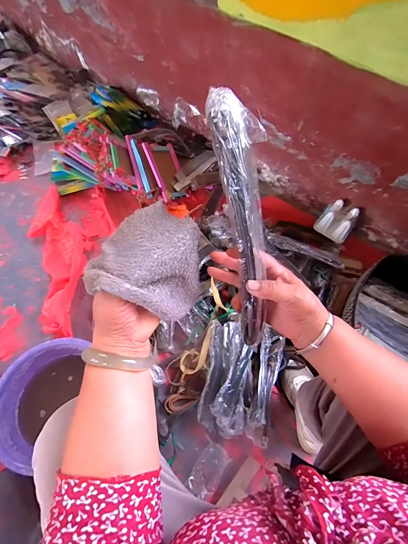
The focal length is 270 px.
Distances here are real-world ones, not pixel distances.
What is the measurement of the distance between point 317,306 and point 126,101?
143.9 centimetres

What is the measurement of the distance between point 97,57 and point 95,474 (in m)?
1.71

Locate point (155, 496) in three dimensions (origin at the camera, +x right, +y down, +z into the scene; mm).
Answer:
(-48, 222, 266)

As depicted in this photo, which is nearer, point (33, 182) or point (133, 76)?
point (33, 182)

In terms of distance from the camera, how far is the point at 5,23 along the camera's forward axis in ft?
5.08

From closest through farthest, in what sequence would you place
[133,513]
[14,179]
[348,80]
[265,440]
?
[133,513] → [265,440] → [348,80] → [14,179]

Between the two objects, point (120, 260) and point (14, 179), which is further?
point (14, 179)

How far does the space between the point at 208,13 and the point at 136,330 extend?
1063mm

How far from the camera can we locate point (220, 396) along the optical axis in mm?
670

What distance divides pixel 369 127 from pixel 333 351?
80.9cm

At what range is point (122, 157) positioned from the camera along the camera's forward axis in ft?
3.28

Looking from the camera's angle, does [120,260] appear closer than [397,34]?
Yes

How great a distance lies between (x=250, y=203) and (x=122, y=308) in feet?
0.52

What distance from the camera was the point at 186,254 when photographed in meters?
0.28

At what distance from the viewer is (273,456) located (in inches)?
28.19

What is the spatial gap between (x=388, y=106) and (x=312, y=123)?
0.21 metres

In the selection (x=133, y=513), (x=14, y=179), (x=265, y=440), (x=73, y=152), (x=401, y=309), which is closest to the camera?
(x=133, y=513)

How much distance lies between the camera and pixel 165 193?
102.3 cm

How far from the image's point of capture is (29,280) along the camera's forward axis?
3.098 ft

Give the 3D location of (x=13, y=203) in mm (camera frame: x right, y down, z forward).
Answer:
(-772, -277, 1087)

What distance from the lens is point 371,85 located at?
0.72 m

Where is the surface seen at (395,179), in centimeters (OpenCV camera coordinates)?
(60.5, -29.2, 84.8)

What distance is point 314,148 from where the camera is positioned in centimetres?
94.7
